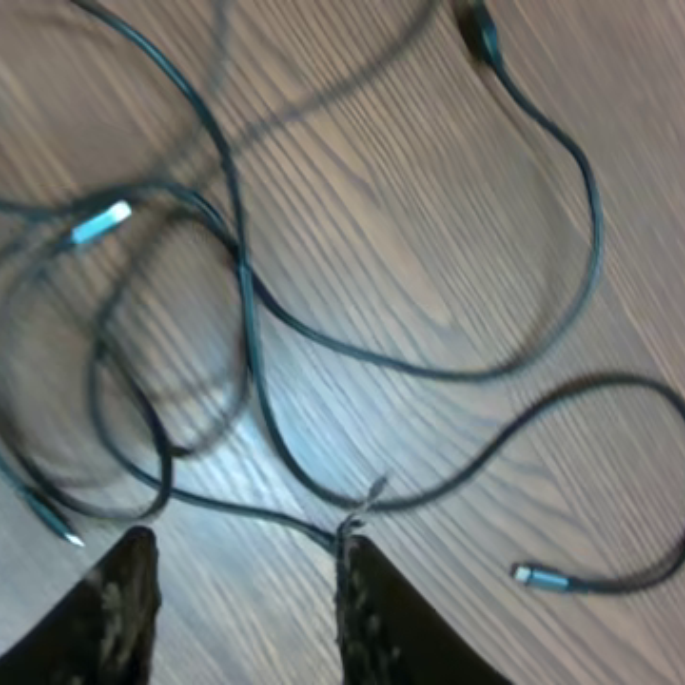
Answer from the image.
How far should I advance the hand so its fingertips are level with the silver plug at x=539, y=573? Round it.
18 cm.
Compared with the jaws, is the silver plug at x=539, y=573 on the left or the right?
Right.
